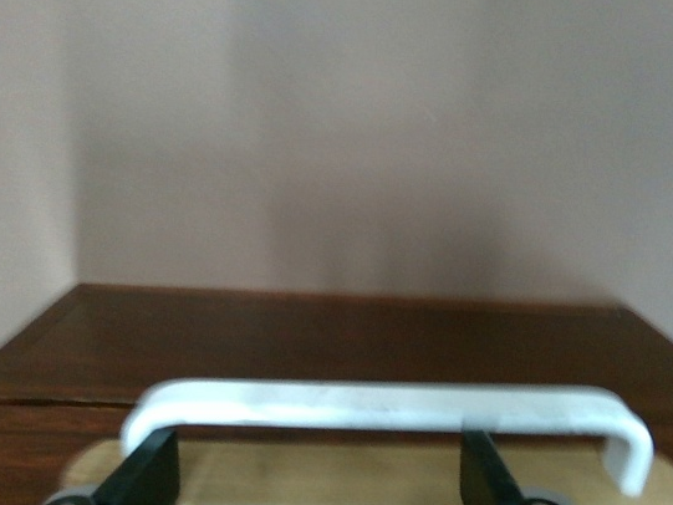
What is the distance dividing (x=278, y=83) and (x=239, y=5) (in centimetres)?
4.0

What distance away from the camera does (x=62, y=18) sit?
0.242m

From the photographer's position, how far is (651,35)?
249mm

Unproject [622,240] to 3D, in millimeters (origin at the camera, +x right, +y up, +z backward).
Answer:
(175, 7, -289)

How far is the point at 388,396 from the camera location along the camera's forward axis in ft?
0.482

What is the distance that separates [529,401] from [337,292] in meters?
0.162

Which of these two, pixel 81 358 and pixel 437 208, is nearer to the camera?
pixel 81 358

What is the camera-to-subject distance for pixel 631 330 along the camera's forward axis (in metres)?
0.270

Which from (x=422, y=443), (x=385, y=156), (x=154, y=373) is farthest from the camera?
(x=385, y=156)

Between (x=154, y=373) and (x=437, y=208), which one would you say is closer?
(x=154, y=373)

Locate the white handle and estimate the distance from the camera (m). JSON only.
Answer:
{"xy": [383, 408], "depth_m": 0.141}

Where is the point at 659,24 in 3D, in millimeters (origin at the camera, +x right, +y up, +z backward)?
(166, 117, -247)

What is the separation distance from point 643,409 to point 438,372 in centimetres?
8.8

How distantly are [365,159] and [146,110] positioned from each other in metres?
0.119

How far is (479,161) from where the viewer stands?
0.886ft

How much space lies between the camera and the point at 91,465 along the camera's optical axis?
6.19 inches

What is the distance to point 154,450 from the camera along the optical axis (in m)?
0.134

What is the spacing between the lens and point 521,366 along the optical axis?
229 mm
